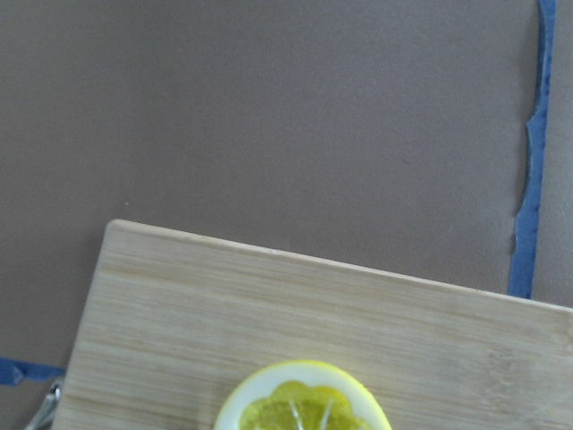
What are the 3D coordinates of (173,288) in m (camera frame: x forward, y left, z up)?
(0.155, 0.043, -0.028)

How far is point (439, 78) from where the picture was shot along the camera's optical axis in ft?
0.621

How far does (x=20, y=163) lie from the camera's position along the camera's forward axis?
0.178 m

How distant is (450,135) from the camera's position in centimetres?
18.5

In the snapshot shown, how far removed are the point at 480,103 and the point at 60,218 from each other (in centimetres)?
19.1

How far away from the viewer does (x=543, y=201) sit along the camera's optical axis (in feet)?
0.595

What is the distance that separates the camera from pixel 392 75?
0.620 ft

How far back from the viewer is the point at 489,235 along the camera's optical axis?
0.178 meters

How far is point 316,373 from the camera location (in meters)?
0.134

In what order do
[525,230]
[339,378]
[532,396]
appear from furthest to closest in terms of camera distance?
[525,230] → [532,396] → [339,378]

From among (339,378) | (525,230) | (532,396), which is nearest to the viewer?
(339,378)

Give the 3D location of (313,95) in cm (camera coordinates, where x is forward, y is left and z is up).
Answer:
(18.6, -1.2, 5.3)

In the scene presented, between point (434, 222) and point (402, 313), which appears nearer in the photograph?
point (402, 313)

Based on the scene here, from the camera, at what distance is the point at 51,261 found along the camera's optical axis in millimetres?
172

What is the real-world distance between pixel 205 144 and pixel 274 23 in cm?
6.6

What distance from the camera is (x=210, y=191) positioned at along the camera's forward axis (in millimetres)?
178

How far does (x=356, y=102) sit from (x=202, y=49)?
0.074m

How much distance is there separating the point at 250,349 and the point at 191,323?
0.024 meters

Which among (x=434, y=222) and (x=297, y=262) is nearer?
(x=297, y=262)

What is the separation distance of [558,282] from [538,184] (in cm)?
4.3

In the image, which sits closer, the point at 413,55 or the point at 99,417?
the point at 99,417

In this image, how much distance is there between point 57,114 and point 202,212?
7.8cm

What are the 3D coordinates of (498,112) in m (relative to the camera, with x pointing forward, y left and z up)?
(0.187, -0.095, 0.046)
